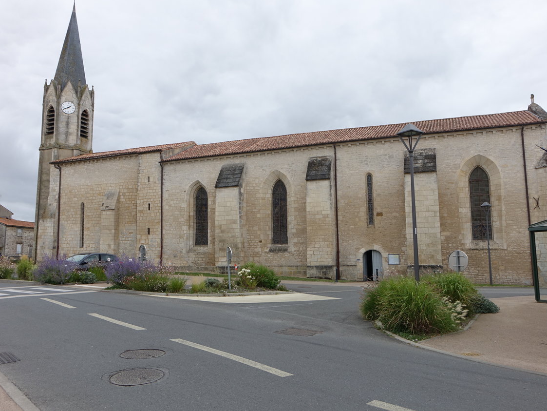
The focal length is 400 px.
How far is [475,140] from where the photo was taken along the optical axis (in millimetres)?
20745

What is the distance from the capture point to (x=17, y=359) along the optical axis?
18.5 ft

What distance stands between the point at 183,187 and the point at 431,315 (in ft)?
69.1

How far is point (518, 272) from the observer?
19.5 m

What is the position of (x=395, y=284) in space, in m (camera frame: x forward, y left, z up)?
(8.30, -2.54, -1.64)

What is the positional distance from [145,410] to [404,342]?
487 centimetres

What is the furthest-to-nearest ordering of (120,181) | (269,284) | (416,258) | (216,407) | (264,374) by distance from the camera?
(120,181), (269,284), (416,258), (264,374), (216,407)

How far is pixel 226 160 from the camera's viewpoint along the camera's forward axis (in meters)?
25.7

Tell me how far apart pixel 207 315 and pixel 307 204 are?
45.4 ft

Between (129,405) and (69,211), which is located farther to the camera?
(69,211)

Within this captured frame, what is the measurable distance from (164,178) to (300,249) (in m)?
10.6

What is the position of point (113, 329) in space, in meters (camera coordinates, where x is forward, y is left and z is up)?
(7.59, 3.03, -2.34)

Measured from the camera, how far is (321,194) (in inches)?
881

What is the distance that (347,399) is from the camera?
4.08m

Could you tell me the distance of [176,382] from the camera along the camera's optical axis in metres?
4.55

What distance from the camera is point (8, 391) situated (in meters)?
4.34

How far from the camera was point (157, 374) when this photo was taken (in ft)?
15.9

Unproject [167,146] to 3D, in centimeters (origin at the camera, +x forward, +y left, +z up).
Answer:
(2840, 753, 415)

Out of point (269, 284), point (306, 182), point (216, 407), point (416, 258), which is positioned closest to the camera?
point (216, 407)

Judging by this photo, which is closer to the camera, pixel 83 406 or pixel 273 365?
pixel 83 406

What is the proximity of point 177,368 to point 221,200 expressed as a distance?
19437mm

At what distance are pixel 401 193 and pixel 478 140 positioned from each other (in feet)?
15.4

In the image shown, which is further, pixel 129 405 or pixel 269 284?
pixel 269 284
